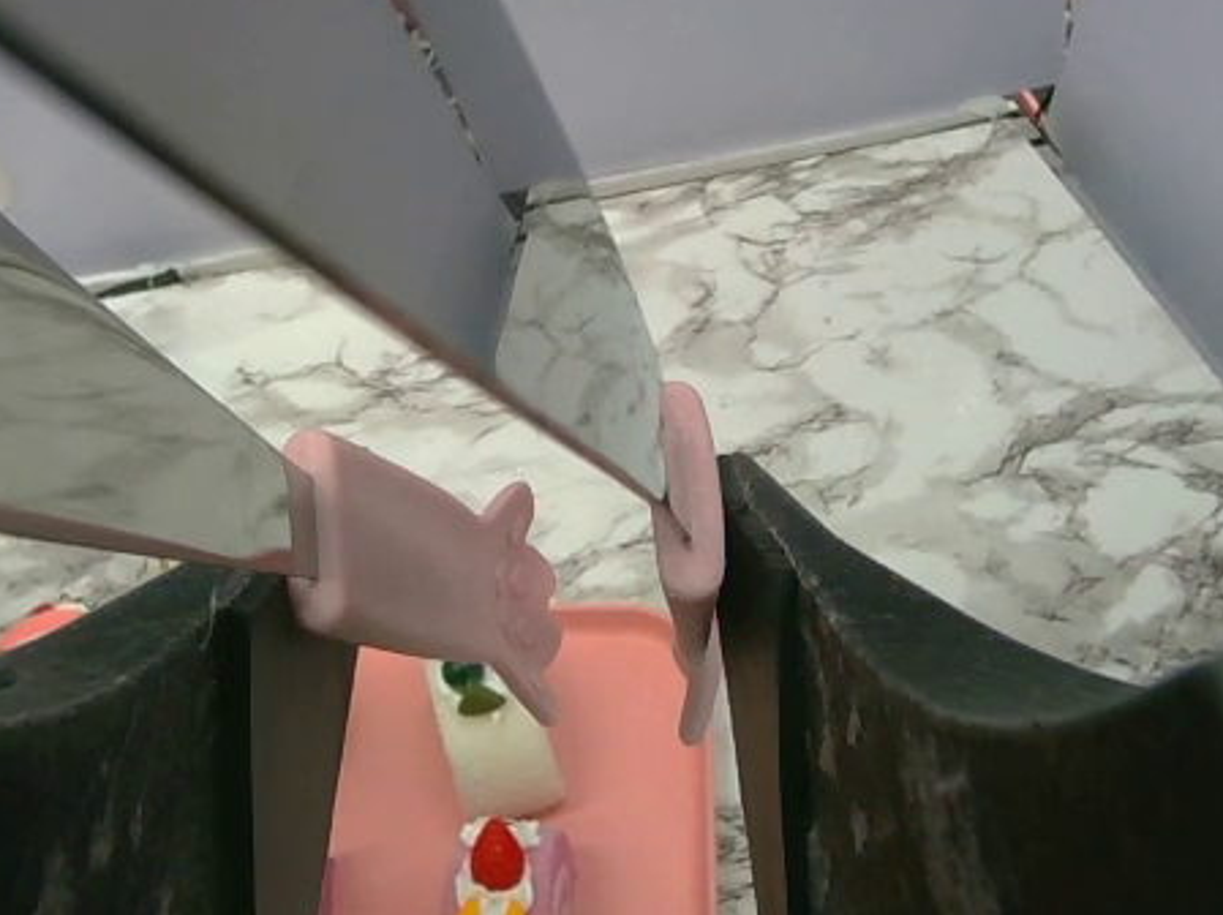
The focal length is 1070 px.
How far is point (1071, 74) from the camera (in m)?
0.65
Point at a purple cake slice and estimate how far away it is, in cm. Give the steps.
Position in the image: (507, 894)
Endpoints: (444, 901), (570, 905)
Apparent size = sqrt((570 - 444)^2 + (905 - 901)^2) = 126 px
True size ≈ 3.9 cm
Depth = focal length * true size / apparent size = 1070 * 3.9 / 126 = 33.1 cm
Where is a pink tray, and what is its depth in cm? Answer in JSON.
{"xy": [641, 810], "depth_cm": 37.9}
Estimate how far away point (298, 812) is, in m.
0.10
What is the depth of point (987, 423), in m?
0.49
